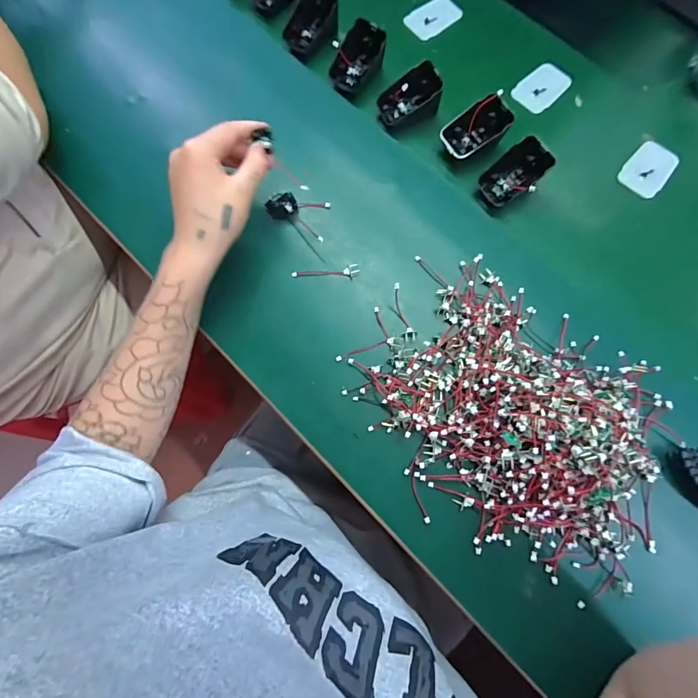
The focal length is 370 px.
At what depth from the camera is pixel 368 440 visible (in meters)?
0.35

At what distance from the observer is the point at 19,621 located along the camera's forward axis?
0.516ft

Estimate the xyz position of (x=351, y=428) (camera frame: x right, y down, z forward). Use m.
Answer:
(0.002, 0.075, 0.354)

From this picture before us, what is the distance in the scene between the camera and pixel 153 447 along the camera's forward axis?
0.35 m

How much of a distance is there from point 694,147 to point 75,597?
766 mm

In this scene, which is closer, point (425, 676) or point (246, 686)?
point (246, 686)

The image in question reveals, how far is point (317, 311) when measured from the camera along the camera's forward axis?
383mm

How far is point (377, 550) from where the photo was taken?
0.44m

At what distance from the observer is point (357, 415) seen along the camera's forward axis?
357 millimetres

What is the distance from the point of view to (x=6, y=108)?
0.33 metres

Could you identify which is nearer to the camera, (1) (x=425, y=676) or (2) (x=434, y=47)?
(1) (x=425, y=676)

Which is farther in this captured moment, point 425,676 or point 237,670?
point 425,676

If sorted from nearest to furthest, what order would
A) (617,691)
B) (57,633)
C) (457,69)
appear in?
(57,633), (617,691), (457,69)

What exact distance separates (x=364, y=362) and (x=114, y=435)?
225 millimetres

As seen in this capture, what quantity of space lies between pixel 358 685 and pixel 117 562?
162mm

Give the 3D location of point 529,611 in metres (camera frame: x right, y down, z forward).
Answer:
(0.156, 0.228, 0.325)

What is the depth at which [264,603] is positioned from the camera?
22.9 centimetres

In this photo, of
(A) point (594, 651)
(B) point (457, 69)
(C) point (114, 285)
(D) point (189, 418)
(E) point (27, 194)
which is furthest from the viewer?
(D) point (189, 418)

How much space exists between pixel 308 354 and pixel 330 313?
0.157 ft

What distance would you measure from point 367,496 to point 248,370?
165 millimetres

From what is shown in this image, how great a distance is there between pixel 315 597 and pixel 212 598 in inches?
3.24

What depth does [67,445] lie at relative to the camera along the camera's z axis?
0.30 meters

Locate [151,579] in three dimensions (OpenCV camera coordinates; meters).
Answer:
(-0.116, 0.134, 0.219)
